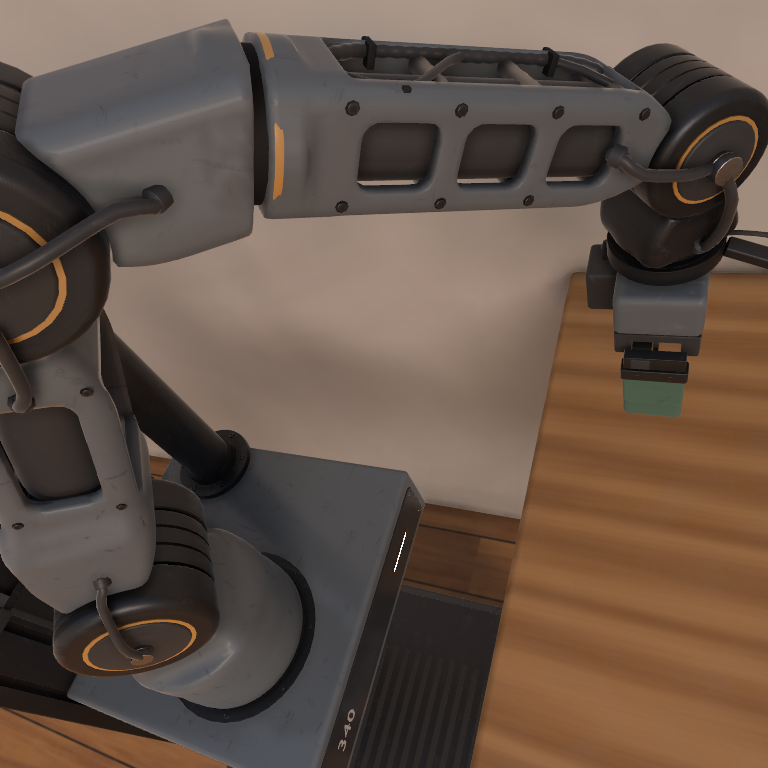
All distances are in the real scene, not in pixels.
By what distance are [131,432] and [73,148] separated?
21.4cm

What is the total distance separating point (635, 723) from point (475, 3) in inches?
23.82

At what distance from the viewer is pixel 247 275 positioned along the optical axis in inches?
38.45

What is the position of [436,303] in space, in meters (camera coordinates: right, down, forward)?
(0.076, -0.117, 0.892)

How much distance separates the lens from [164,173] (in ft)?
0.750

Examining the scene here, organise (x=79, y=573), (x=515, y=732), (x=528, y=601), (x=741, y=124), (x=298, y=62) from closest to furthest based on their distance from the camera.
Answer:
(x=298, y=62) → (x=741, y=124) → (x=79, y=573) → (x=515, y=732) → (x=528, y=601)

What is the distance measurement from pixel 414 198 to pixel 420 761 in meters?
1.042

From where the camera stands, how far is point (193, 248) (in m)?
0.255

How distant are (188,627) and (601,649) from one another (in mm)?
331

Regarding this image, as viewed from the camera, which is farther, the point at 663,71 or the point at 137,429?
the point at 137,429

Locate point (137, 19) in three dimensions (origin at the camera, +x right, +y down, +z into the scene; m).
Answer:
(-0.260, -0.384, 0.648)

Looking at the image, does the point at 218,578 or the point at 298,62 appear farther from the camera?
the point at 218,578

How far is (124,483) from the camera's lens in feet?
1.116

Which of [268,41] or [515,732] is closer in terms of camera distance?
[268,41]

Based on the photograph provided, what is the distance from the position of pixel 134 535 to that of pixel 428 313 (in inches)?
24.50

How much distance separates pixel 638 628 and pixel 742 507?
0.143 meters

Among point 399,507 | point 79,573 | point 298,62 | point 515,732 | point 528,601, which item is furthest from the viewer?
point 399,507

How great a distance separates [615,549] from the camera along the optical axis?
0.551 meters

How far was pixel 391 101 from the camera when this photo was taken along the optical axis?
0.241 meters

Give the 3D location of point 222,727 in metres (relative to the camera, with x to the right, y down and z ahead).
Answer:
(-0.146, 0.310, 0.555)

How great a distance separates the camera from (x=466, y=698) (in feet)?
3.492

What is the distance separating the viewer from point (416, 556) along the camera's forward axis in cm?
150.7

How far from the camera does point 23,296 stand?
0.230 metres
